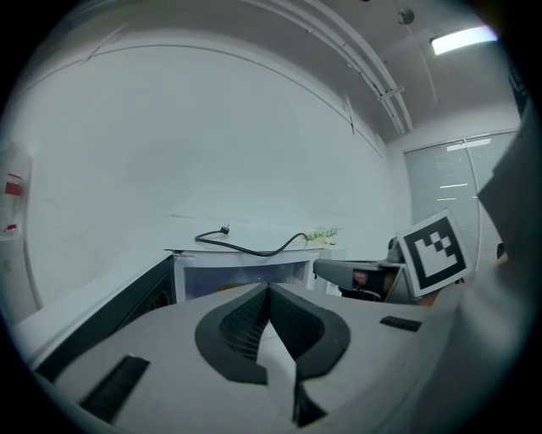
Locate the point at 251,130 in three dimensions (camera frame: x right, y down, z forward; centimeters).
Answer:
(-11.2, -46.7, 61.1)

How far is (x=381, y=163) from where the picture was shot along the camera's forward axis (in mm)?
1498

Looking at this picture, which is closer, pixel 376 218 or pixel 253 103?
pixel 253 103

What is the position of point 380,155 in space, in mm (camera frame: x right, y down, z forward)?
(1702, -966, 1529)

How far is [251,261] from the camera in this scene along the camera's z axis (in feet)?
0.82

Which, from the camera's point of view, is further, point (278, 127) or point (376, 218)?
point (376, 218)

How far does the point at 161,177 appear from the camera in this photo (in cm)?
43.2

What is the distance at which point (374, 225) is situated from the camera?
121.1 centimetres

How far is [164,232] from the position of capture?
1.423 ft

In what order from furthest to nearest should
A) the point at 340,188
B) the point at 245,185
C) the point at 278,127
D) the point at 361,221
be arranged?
the point at 361,221, the point at 340,188, the point at 278,127, the point at 245,185

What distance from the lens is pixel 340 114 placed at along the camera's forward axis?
3.444ft

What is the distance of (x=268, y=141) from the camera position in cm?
65.5

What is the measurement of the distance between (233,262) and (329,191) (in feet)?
2.73

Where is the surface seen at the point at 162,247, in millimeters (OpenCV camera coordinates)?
(-451, 127, 424)

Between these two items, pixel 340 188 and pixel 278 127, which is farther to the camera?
pixel 340 188

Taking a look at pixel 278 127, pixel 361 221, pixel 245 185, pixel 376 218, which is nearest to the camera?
pixel 245 185

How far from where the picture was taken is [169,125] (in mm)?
433

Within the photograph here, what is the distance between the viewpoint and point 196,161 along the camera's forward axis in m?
0.50

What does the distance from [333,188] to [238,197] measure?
683mm

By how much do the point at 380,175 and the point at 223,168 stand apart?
196.4 cm

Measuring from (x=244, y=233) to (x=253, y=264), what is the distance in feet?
1.11

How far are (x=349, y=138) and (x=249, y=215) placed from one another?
1291 mm

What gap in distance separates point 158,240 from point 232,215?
1.099 feet
